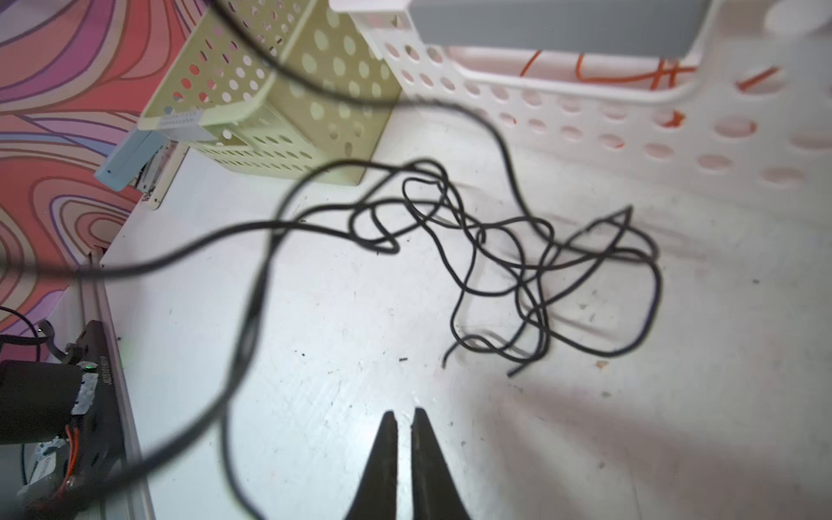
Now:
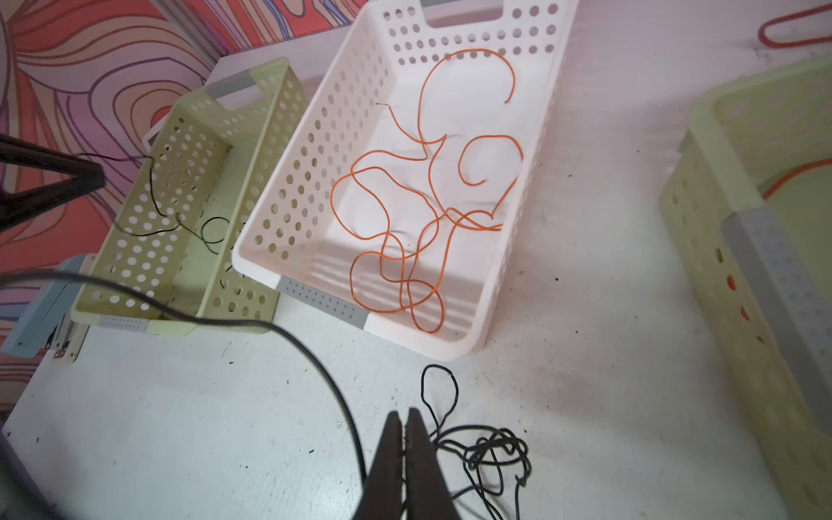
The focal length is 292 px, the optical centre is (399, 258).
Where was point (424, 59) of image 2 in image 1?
out of view
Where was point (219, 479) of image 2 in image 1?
[268, 360]
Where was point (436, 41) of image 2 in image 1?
out of view
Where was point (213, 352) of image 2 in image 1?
[286, 206]
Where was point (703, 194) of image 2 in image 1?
out of view
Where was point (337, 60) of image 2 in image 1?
out of view
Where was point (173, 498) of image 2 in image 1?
[216, 366]
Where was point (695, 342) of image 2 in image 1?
out of view
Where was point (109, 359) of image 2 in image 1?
[185, 208]
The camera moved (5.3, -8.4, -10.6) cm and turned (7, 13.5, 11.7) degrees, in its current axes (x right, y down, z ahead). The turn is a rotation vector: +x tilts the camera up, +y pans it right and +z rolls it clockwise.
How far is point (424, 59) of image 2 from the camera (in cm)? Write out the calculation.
Same point in image 1: out of view, so can't triangulate
Depth ~ 33.1 cm
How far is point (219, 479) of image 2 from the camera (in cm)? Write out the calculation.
Same point in image 1: (268, 360)
Lens distortion: small, but non-square pixels can throw off triangulation
Depth ~ 26.5 cm
